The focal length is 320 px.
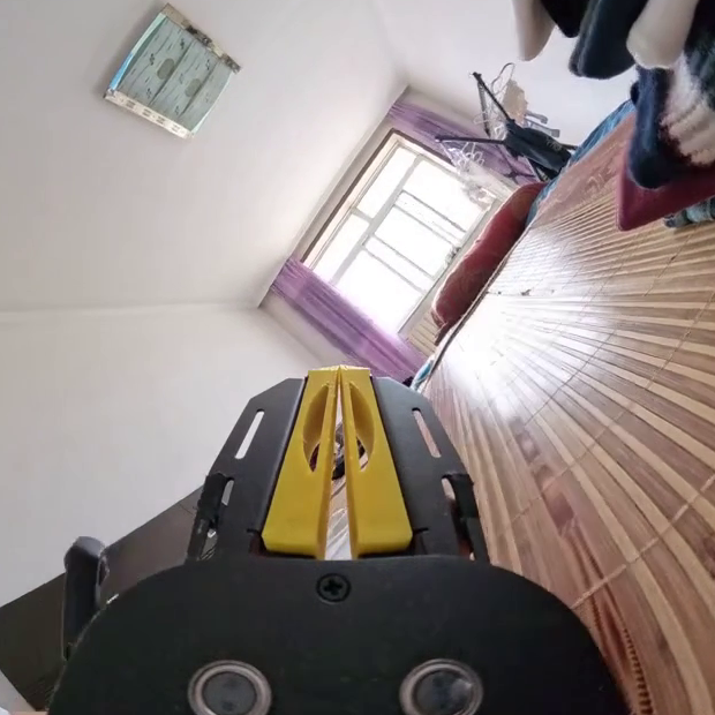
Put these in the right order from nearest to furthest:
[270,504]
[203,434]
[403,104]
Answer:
[270,504] → [203,434] → [403,104]

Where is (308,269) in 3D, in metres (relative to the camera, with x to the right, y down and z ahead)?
(-0.677, -1.220, 4.351)

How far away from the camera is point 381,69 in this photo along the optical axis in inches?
109.80

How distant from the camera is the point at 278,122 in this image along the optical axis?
2480 millimetres

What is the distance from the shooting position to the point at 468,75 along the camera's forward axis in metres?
2.349

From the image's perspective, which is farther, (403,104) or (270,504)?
(403,104)

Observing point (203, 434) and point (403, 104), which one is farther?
point (403, 104)

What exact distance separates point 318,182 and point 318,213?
1.858 ft

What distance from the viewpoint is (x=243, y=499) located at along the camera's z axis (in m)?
0.067

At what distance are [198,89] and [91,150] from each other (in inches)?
33.96

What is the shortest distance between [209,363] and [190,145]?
2057 mm

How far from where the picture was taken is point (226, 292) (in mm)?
3799

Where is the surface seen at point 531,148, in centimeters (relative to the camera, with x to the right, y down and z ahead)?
(144.3, -165.8, 208.4)

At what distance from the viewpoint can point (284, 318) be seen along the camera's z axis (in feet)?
15.164

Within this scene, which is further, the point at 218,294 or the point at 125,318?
the point at 218,294

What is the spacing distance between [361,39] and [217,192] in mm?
2152

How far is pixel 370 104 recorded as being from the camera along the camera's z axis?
3150 mm

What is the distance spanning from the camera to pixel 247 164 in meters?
2.585

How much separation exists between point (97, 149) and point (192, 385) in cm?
211.2

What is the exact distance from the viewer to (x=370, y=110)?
10.644 ft

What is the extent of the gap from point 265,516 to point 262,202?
11.981 feet

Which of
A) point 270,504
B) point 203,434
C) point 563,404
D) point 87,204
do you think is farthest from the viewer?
point 203,434

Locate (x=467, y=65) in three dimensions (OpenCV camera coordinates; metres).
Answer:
(1.104, -2.742, 2.210)
